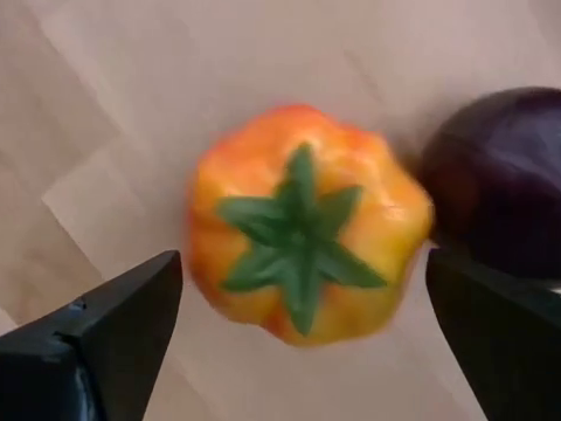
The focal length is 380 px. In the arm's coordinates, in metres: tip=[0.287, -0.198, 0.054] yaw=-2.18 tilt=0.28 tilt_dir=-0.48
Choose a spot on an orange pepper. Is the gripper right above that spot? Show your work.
Orange pepper: pixel (299, 222)
Spot straight below the gripper: (300, 275)
Error right in the picture ~ -0.001 m
Error up in the picture ~ 0.015 m
Picture right, in the arm's axes = (cos(yaw), sin(yaw)) = (cos(-2.18), sin(-2.18)) = (-0.572, -0.820)
Picture up, in the arm's axes = (-sin(yaw), cos(yaw)) = (0.820, -0.572)
Move = error right * picture right + error up * picture up = -0.001 * (-0.572, -0.820) + 0.015 * (0.820, -0.572) = (0.013, -0.008) m
New position = tip + move = (0.287, -0.198) + (0.013, -0.008) = (0.300, -0.206) m
Length of the move = sqrt(0.013**2 + (-0.008)**2) = 0.015 m
Lined up (within 0.02 m)? 0.015 < 0.02, so yes
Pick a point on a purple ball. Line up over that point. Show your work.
Purple ball: pixel (540, 181)
Spot straight below the gripper: (300, 275)
Error right in the picture ~ 0.069 m
Error up in the picture ~ 0.026 m
Picture right, in the arm's axes = (cos(yaw), sin(yaw)) = (cos(-2.18), sin(-2.18)) = (-0.572, -0.820)
Picture up, in the arm's axes = (-sin(yaw), cos(yaw)) = (0.820, -0.572)
Move = error right * picture right + error up * picture up = 0.069 * (-0.572, -0.820) + 0.026 * (0.820, -0.572) = (-0.018, -0.071) m
New position = tip + move = (0.287, -0.198) + (-0.018, -0.071) = (0.269, -0.269) m
Length of the move = sqrt((-0.018)**2 + (-0.071)**2) = 0.073 m
Lined up before the move (within 0.02 m)? 0.073 >= 0.02, so no
